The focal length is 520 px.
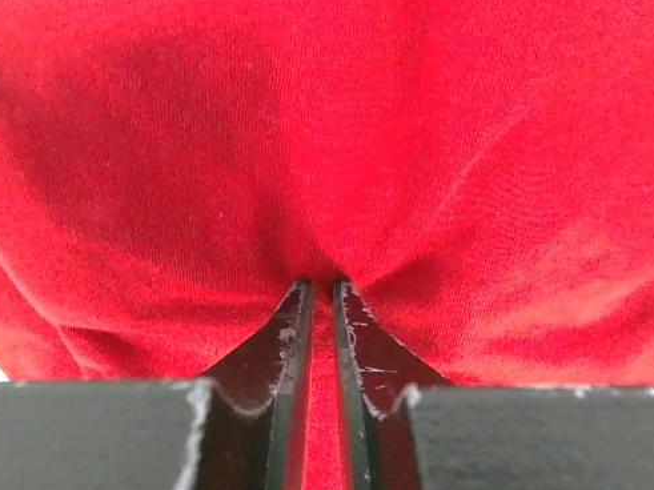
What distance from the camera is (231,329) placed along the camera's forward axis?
0.136 metres

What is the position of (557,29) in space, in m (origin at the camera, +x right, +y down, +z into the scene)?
(0.046, -0.043, 0.101)

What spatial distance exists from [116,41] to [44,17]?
0.042 ft

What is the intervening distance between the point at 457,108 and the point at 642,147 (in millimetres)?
49

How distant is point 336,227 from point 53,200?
0.063 meters

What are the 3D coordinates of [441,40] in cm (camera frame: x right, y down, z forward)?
(2.3, -4.1, 10.2)

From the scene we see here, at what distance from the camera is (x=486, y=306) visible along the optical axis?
13.3 cm

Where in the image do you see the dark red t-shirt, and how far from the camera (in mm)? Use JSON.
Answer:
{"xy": [362, 108], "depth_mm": 106}

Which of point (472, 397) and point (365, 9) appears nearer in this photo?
point (472, 397)

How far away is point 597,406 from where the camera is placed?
0.032 metres

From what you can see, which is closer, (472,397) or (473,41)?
(472,397)

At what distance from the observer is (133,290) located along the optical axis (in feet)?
0.409

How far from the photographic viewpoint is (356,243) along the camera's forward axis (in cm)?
12.4

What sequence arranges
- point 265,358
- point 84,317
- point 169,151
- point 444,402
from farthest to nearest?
point 84,317 > point 169,151 > point 265,358 > point 444,402

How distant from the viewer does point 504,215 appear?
0.120 m

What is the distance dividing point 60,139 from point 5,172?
0.013 m

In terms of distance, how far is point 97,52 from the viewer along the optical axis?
96mm

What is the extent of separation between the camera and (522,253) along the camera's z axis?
4.92 inches
